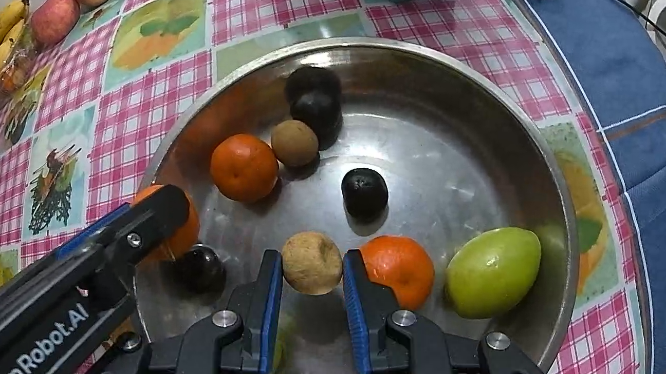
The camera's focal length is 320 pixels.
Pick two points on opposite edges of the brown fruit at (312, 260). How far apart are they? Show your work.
True size ~ 2.6 cm
Endpoints: (309, 231), (316, 295)
Apparent size = sqrt((316 - 309)**2 + (295 - 231)**2) = 64 px
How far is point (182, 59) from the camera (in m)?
0.233
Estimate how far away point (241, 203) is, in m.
0.182
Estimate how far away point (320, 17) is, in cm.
21.9
